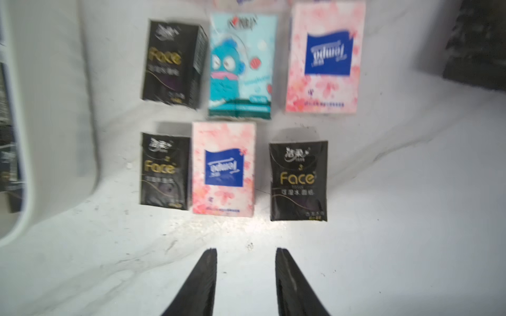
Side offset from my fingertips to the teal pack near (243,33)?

Left: 0.4 centimeters

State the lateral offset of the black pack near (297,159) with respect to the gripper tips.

Right: 3.9 centimeters

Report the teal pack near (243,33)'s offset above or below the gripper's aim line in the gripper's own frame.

Up: 10.6 centimeters

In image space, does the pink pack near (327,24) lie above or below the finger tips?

Above

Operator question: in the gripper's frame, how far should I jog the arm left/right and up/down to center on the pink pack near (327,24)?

Right: 5.6 centimeters, up: 11.1 centimeters

